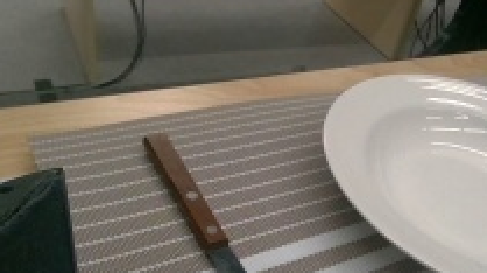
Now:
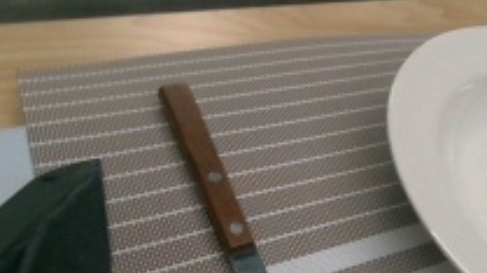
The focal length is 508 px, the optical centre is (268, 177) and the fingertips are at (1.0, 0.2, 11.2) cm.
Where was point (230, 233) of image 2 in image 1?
[207, 233]
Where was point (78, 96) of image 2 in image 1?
[78, 150]
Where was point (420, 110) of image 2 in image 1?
[350, 138]
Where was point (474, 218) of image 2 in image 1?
[403, 212]
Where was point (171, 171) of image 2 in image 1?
[157, 197]
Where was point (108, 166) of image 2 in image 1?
[105, 197]
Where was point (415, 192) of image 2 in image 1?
[354, 197]
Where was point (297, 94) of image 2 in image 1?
[255, 138]
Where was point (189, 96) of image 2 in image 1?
[168, 143]
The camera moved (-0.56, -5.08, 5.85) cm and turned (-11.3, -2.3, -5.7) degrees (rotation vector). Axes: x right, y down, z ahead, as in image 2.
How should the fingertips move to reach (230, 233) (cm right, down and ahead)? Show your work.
In image 1: (207, 233)
Lens distortion: small
Corrected for the turn = (207, 233) rotated by (11.3, 2.3, 5.7) degrees = (227, 127)
Shift in y = 127 − 233 = -106 px
Pixels from centre = 127 − 177 = -50 px
Depth = (focal length × move down − pixels from centre × move ahead) ÷ shift = (508 × (-5.08) − (-50) × 5.85) ÷ (-106) = (-2580.64 − (-292.5)) ÷ (-106) = -2288.14 ÷ (-106) = 21.6 cm
Right of the camera = (x − centre x) × depth ÷ focal length = (230 − 268) × 21.6 ÷ 508 = -1.6 cm
Down from the camera = (y − centre y) × depth ÷ focal length = (233 − 177) × 21.6 ÷ 508 = 2.4 cm
From the fingertips = (right, down, depth) − fingertips = (-1.6, 2.4, 21.6) − (1.0, 0.2, 11.2) = (-2.6, 2.2, 10.4) cm
Would the fingertips close on that exact spot? no
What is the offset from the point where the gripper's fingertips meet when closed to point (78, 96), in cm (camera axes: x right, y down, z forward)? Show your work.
In image 1: (78, 150)
Lens distortion: small
Corrected for the turn = (78, 150) rotated by (11.3, 2.3, 5.7) degrees = (104, 30)
Shift in y = 30 − 96 = -66 px
Pixels from centre = 30 − 177 = -147 px
Depth = (focal length × move down − pixels from centre × move ahead) ÷ shift = (508 × (-5.08) − (-147) × 5.85) ÷ (-66) = (-2580.64 − (-859.95)) ÷ (-66) = -1720.69 ÷ (-66) = 26.1 cm
Right of the camera = (x − centre x) × depth ÷ focal length = (78 − 268) × 26.1 ÷ 508 = -9.8 cm
Down from the camera = (y − centre y) × depth ÷ focal length = (96 − 177) × 26.1 ÷ 508 = -4.2 cm
From the fingertips = (right, down, depth) − fingertips = (-9.8, -4.2, 26.1) − (1.0, 0.2, 11.2) = (-10.8, -4.4, 14.9) cm
Would the fingertips close on that exact spot? no
